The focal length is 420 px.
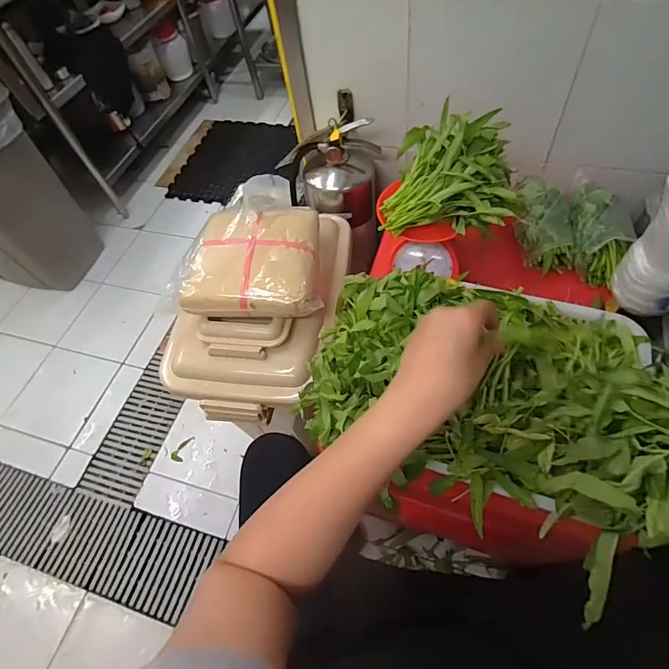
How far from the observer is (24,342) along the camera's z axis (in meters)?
1.650

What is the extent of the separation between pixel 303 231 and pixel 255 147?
1.710m

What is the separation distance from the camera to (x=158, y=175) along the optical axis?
2.199 metres

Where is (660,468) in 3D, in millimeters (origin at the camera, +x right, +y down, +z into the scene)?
(292, 118, 375)

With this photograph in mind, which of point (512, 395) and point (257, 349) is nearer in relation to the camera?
point (512, 395)

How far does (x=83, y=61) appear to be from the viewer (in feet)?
5.566

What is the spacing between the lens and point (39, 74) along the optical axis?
1510 mm

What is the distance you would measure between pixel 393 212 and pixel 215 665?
0.615 metres

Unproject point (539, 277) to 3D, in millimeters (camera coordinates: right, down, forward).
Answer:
(406, -117, 810)

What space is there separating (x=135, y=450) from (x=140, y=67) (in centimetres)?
184.3

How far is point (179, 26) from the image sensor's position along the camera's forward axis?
210.8 centimetres

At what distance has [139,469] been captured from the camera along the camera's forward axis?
4.376 feet

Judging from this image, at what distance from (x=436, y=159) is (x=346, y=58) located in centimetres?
36.6

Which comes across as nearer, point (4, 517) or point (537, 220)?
point (537, 220)

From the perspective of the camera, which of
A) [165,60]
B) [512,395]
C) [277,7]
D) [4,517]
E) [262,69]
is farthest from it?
[262,69]

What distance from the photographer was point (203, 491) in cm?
127.4

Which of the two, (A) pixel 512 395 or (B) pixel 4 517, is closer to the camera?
(A) pixel 512 395

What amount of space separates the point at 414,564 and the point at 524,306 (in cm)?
76.8

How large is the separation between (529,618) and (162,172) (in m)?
2.367

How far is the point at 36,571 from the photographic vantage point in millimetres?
1223

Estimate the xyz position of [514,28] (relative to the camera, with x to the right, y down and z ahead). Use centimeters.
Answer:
(32.0, -54.4, 70.1)

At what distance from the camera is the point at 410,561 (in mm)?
1084

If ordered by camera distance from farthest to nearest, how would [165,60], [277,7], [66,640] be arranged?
1. [165,60]
2. [66,640]
3. [277,7]
